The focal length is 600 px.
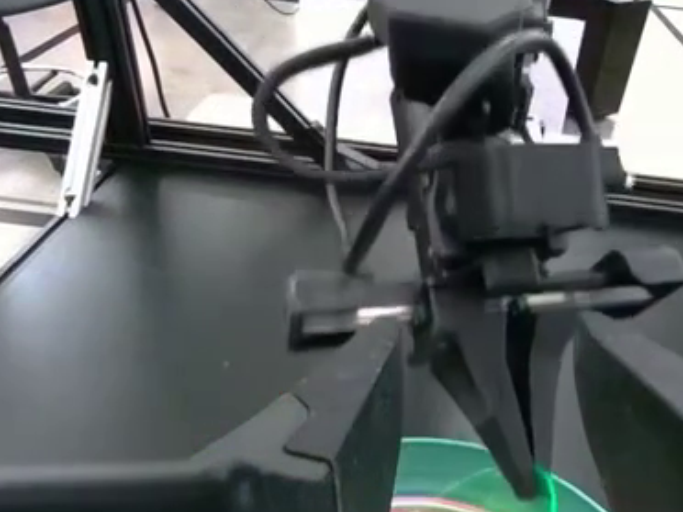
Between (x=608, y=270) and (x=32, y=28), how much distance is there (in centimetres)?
345.4

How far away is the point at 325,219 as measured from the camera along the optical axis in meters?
0.579

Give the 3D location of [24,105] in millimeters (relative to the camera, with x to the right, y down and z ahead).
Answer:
(-348, -168, 712)

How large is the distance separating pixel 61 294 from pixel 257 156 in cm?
23.7

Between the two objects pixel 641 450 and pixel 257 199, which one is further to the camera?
pixel 257 199

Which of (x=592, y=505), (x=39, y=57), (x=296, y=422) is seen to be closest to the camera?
(x=296, y=422)

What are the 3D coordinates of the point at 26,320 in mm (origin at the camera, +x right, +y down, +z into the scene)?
(-228, 47, 469)

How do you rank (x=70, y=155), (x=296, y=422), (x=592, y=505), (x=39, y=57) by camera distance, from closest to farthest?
1. (x=296, y=422)
2. (x=592, y=505)
3. (x=70, y=155)
4. (x=39, y=57)

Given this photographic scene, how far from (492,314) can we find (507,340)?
1.4 centimetres

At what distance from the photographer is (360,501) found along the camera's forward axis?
0.238 feet

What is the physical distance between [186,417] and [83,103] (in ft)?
1.142

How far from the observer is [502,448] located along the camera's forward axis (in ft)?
0.781

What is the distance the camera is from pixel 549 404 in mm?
245

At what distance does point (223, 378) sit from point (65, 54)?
2.863 metres

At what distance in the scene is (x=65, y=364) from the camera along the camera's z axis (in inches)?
17.10

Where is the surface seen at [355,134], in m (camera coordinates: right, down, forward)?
(0.018, -0.138, 0.684)

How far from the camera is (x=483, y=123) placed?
0.254 meters

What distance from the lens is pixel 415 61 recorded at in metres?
0.237

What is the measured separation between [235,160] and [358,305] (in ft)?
1.414

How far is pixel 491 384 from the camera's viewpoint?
0.239 m

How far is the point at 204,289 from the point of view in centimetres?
49.7

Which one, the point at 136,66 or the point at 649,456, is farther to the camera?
the point at 136,66

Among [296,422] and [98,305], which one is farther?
[98,305]
